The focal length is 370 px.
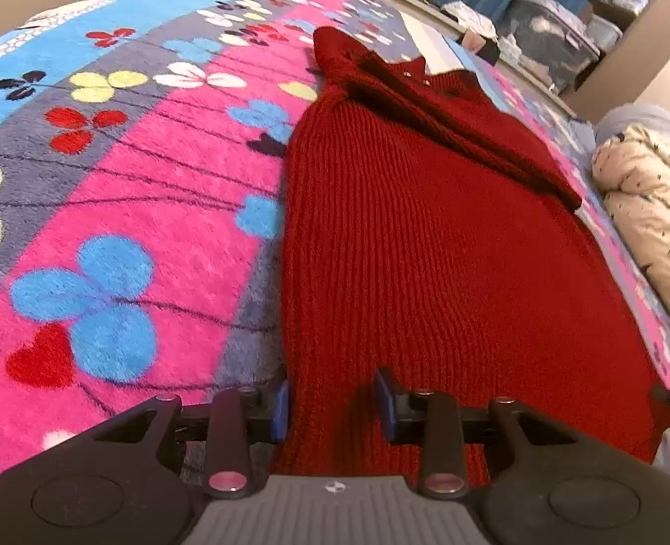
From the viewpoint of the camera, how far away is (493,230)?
318 millimetres

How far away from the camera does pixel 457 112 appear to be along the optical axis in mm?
427

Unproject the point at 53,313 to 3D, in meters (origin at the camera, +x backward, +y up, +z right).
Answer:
(-0.127, -0.017, -0.125)

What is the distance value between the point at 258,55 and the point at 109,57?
17.7cm

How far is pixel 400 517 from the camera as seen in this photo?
5.0 cm

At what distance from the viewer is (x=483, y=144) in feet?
1.372

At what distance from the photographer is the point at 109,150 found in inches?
7.54

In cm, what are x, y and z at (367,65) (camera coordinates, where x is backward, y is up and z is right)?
(-36.9, 23.6, 3.7)

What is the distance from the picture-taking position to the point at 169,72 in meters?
0.272

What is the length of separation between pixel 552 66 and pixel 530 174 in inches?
82.55

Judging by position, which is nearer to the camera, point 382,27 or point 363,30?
point 363,30

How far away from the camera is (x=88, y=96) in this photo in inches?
8.29

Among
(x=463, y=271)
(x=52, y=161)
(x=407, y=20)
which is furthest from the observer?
(x=407, y=20)

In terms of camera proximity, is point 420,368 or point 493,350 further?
point 493,350

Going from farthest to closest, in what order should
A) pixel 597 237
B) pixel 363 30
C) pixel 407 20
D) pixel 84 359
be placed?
pixel 407 20
pixel 363 30
pixel 597 237
pixel 84 359

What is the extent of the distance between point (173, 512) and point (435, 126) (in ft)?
1.368

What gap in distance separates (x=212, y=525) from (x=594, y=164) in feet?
4.144

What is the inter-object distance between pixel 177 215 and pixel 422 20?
6.848 ft

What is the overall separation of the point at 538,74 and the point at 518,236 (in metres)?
2.229

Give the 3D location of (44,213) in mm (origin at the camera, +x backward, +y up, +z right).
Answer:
(-148, 32, -153)

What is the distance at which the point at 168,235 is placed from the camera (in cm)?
18.0

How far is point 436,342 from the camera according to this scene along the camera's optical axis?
20.0 centimetres

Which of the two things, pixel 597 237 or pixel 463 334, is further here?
pixel 597 237
